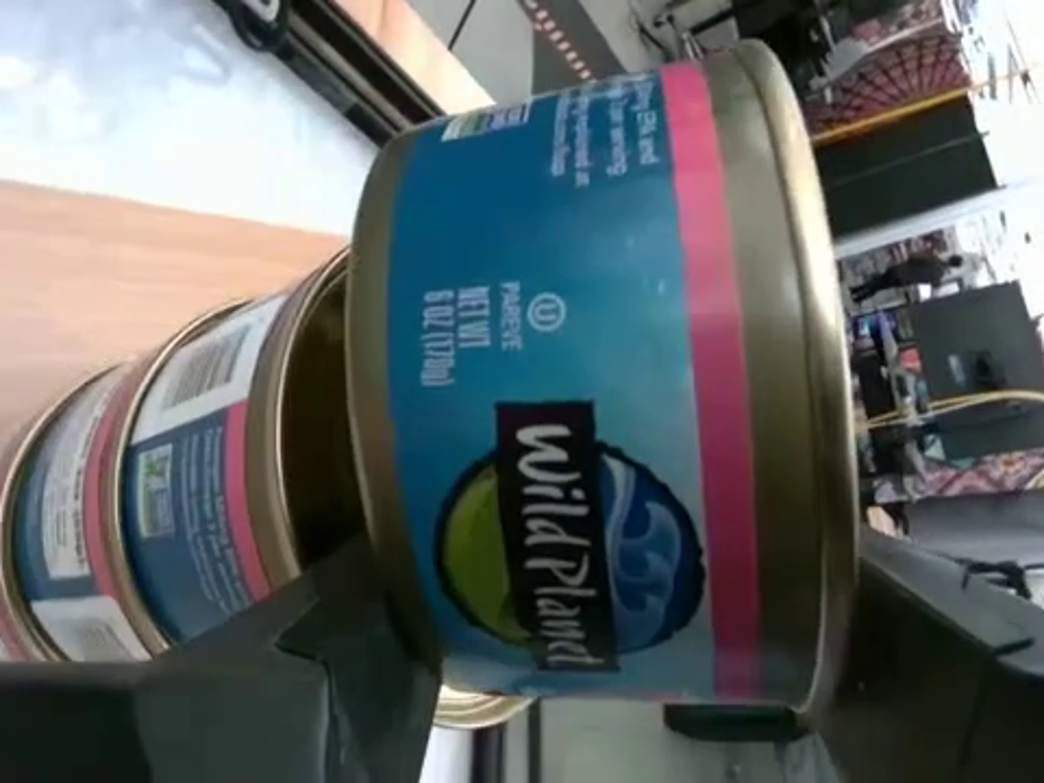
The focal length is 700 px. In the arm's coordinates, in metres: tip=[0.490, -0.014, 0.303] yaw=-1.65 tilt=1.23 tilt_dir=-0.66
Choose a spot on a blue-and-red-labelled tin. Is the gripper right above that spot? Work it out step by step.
Blue-and-red-labelled tin: pixel (603, 403)
Where the gripper would land: (83, 633)
Error right in the image: about -0.042 m (as if seen from straight overhead; perspective puts the point's pixel right of the landing spot)
Error up in the image: about -0.008 m (as if seen from straight overhead; perspective puts the point's pixel above the landing spot)
Image right, in the arm's axes = (cos(yaw), sin(yaw)) = (cos(-1.65), sin(-1.65)) = (-0.079, -0.997)
Image up, in the arm's axes = (-sin(yaw), cos(yaw)) = (0.997, -0.079)
Move = error right * image right + error up * image up = -0.042 * (-0.079, -0.997) + (-0.008) * (0.997, -0.079) = (-0.005, 0.043) m
Target = tip + move = (0.490, -0.014) + (-0.005, 0.043) = (0.485, 0.029) m
Distance to move = sqrt((-0.005)^2 + 0.043^2) = 0.043 m
Lined up (within 0.02 m)? 0.043 >= 0.02, so no
